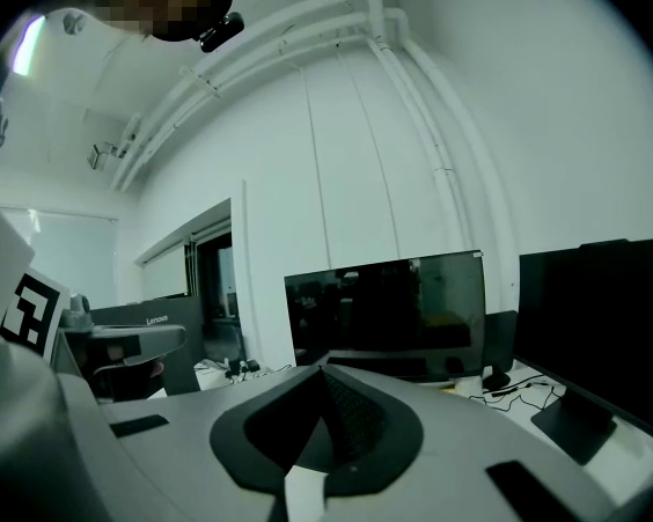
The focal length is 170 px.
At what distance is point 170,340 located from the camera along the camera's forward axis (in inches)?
4.96

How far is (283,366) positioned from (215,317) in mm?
895

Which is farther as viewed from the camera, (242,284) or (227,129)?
(227,129)

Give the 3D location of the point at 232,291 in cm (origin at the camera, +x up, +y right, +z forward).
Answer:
(-23.0, -75.0, 127.7)

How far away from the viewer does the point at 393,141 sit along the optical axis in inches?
28.94

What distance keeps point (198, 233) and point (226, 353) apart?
1106mm

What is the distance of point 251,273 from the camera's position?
0.927 meters

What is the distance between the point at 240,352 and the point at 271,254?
565mm

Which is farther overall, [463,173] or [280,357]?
[280,357]

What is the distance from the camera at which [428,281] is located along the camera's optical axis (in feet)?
1.442

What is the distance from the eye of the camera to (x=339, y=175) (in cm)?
80.6

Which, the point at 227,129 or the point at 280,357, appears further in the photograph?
the point at 227,129

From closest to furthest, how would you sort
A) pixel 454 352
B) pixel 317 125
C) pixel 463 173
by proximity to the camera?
pixel 454 352 < pixel 463 173 < pixel 317 125

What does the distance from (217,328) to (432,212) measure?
1.245m

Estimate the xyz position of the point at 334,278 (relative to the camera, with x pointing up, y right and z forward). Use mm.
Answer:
(-54, 23, 541)

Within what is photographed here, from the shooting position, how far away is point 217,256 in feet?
4.478

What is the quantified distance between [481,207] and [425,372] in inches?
26.61

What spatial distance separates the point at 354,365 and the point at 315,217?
65.0cm

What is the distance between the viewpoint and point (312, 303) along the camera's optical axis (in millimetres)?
561

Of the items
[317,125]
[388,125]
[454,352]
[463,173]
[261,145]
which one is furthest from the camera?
[261,145]

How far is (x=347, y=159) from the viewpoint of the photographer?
0.799m

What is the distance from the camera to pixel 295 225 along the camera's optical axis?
85.9 cm

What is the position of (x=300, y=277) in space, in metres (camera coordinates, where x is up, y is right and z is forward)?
(-0.054, -0.088, 0.584)
